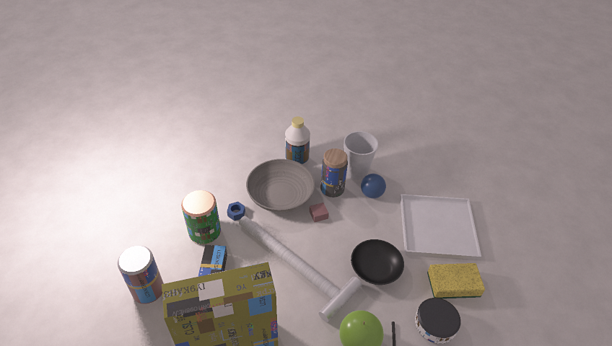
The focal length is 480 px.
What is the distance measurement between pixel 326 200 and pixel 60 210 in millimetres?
641

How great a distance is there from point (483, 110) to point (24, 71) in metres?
1.438

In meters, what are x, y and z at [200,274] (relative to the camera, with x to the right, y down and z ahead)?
(-0.218, 0.212, 0.988)

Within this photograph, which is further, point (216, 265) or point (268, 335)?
point (216, 265)

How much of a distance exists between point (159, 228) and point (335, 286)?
1.411 ft

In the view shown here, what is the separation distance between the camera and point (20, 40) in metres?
1.635

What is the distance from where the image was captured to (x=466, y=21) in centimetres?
180.2

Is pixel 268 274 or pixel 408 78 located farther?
pixel 408 78

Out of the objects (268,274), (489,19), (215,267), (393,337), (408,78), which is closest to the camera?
(268,274)

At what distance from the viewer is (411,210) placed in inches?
45.75

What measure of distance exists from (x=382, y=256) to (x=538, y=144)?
617 mm

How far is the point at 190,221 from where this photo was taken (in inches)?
40.17

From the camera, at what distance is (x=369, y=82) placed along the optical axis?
1520 mm

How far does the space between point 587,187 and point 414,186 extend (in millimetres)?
452

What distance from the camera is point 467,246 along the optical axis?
1.092 metres

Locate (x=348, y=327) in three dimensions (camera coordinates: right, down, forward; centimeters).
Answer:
(7.8, 28.7, 88.2)

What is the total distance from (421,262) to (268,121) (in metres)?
0.595

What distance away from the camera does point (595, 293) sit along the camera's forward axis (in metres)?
1.021

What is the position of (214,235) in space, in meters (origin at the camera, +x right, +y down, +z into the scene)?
(-0.206, 0.141, 1.074)

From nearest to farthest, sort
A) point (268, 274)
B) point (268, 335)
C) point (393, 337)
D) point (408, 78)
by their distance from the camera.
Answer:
1. point (268, 274)
2. point (268, 335)
3. point (393, 337)
4. point (408, 78)

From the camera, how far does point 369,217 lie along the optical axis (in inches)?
45.18

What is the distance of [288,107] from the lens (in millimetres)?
1425

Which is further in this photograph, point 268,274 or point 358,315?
point 358,315
